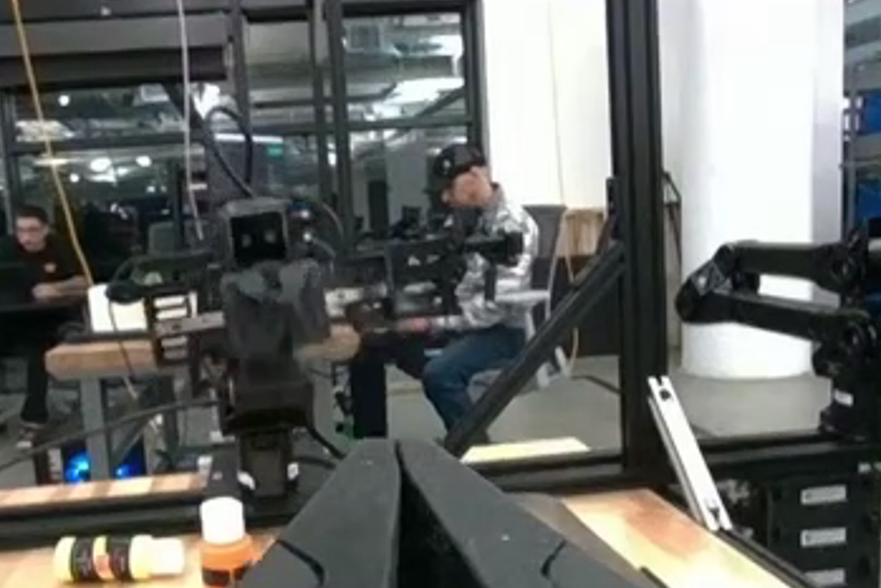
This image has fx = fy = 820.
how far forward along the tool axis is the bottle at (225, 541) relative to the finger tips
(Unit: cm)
35.5
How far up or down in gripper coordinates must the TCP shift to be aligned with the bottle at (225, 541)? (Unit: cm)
down: 25.0
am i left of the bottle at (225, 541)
Nope.
